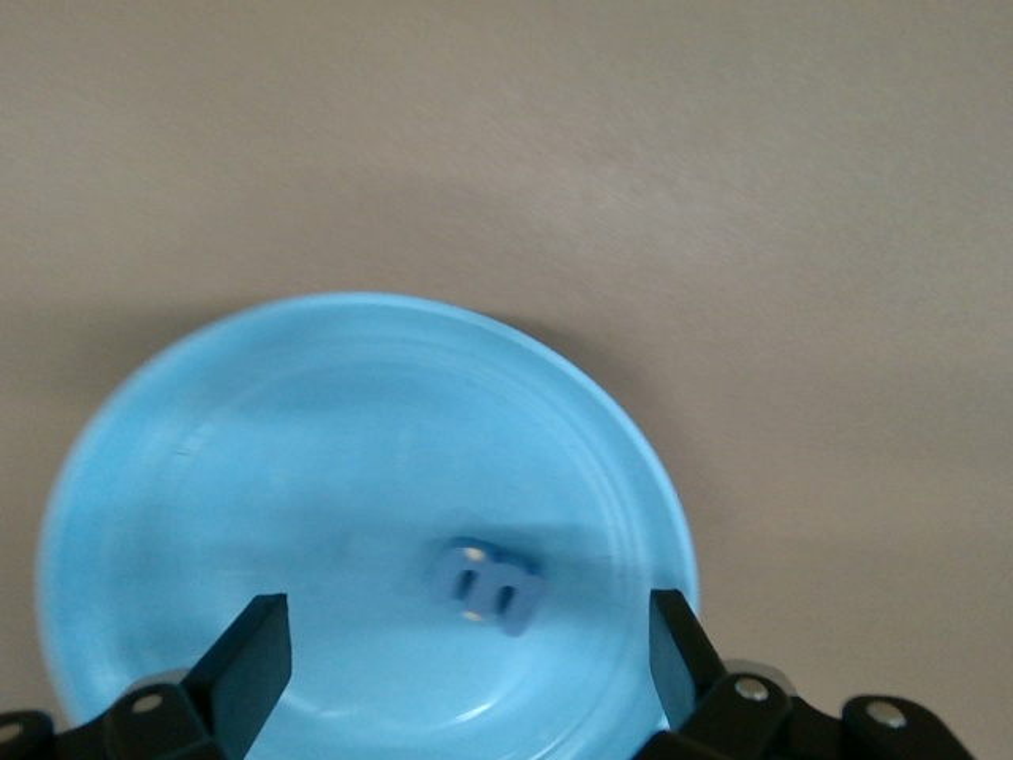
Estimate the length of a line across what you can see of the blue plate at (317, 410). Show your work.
Real size ≈ 18.9 cm
Edges: (43, 527), (687, 527)
Size in pixels = 687 − 43 = 644 px
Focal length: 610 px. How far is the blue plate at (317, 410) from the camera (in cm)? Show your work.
Depth = focal length × real size ÷ size in pixels = 610 × 18.9 ÷ 644 = 17.9 cm
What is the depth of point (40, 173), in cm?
18.4
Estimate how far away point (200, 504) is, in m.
0.195
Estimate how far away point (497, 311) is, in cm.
19.4
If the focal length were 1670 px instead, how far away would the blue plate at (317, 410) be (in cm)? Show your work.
Depth = focal length × real size ÷ size in pixels = 1670 × 18.9 ÷ 644 = 49.0 cm
